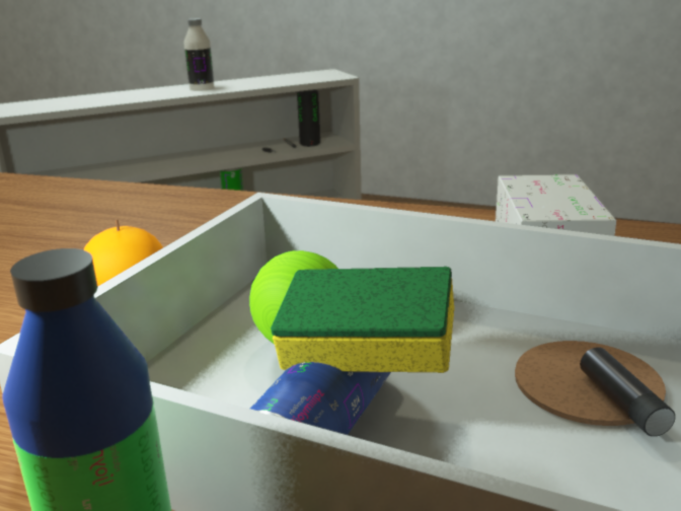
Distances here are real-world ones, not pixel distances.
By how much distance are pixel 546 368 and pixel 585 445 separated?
0.254 ft

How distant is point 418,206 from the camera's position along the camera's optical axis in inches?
32.27

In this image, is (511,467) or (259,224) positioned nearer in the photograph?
(511,467)

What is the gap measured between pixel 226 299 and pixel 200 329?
51 millimetres

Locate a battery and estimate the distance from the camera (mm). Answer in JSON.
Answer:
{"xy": [627, 392], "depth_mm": 430}

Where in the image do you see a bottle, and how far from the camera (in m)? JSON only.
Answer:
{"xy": [79, 395], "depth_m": 0.264}

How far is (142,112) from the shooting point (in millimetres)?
1653

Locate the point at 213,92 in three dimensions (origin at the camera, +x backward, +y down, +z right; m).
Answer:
(-1.563, -0.365, -0.286)

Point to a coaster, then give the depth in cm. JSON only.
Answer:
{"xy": [572, 387], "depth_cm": 46.7}

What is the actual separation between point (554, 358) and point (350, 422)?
177 mm

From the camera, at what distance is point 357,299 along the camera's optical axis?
0.420 m

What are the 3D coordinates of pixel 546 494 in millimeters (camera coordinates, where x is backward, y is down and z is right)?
(-283, 96, 83)

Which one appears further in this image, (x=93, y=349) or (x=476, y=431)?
(x=476, y=431)

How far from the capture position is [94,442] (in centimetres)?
27.0

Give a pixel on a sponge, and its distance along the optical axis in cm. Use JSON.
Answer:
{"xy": [368, 319], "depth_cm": 40.1}

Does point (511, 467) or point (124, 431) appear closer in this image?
point (124, 431)

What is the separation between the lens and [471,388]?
47.6cm

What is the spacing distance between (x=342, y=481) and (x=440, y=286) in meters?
0.144

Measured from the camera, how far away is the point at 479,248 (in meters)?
0.565

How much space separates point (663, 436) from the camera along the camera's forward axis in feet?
1.394

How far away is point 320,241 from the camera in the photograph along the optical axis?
62.8cm
